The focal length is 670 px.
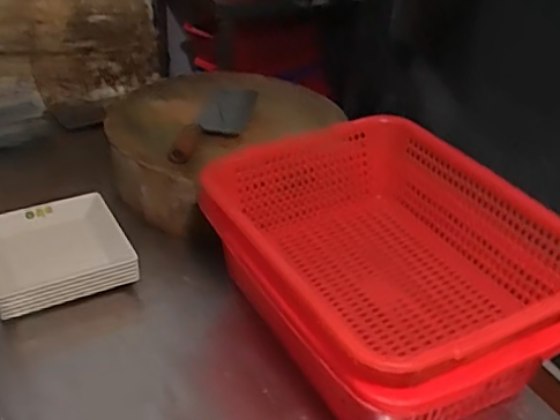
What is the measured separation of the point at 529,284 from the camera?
2.750 ft

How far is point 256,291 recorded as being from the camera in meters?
0.786

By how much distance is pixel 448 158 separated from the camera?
3.190 ft

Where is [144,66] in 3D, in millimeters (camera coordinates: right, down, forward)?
(-291, -310, 1460)

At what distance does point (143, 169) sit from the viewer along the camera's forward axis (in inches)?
40.01

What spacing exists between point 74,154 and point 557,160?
1467 mm

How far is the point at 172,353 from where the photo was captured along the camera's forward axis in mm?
864

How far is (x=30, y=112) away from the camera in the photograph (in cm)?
131.7

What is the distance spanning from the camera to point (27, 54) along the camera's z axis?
1258 millimetres

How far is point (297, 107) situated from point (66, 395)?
2.295 feet

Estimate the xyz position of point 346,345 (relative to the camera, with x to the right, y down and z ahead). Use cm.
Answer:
(6.6, 13.3, 65.0)

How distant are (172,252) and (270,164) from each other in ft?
0.762

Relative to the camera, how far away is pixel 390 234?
975mm

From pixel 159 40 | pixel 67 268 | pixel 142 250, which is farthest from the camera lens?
pixel 159 40

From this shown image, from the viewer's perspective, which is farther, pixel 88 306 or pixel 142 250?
pixel 142 250

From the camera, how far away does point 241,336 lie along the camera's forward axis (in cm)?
88.3

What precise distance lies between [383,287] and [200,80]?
1.854ft

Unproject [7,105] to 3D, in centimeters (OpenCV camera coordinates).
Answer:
(-51.8, -19.8, 128.8)

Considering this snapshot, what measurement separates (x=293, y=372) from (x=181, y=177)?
353mm

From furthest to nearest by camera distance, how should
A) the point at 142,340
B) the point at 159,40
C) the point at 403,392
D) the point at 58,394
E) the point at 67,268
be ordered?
the point at 159,40
the point at 67,268
the point at 142,340
the point at 58,394
the point at 403,392

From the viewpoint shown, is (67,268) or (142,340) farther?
(67,268)

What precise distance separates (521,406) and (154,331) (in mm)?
488

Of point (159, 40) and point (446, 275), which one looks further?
point (159, 40)
